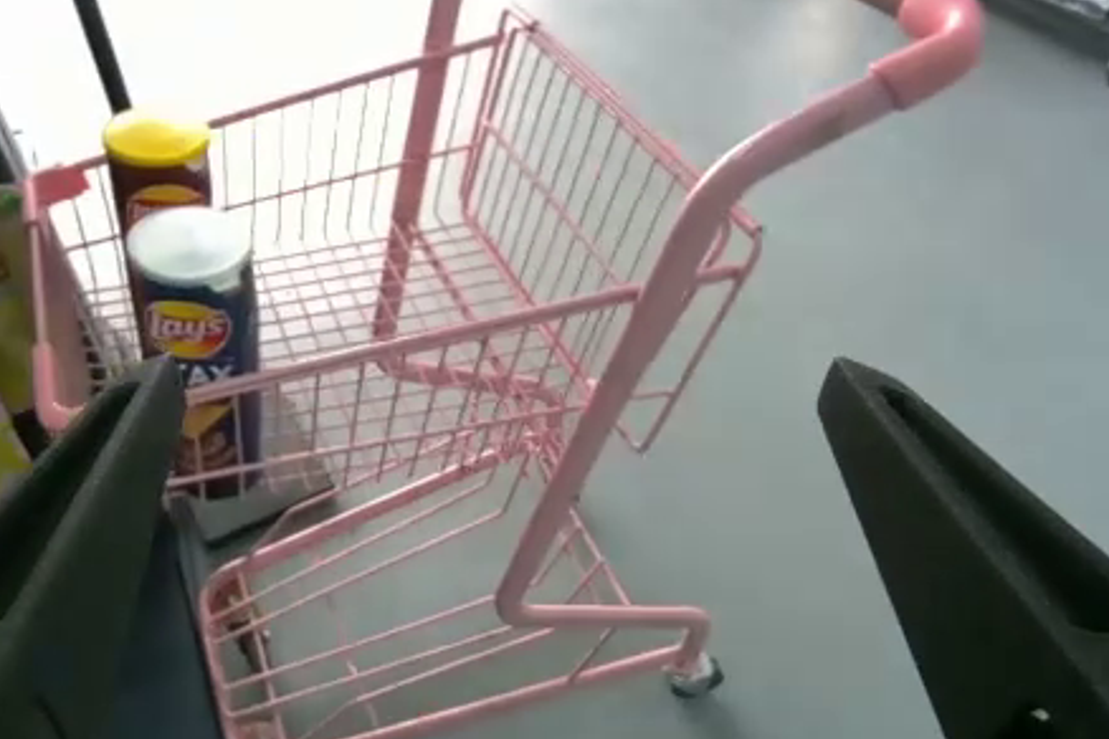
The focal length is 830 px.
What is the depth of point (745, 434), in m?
1.447
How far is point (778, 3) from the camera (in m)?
2.672
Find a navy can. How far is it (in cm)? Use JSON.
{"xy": [188, 246], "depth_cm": 45.9}
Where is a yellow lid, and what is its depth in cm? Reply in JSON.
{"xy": [148, 142], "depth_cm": 53.6}
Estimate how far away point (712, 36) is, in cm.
253.3
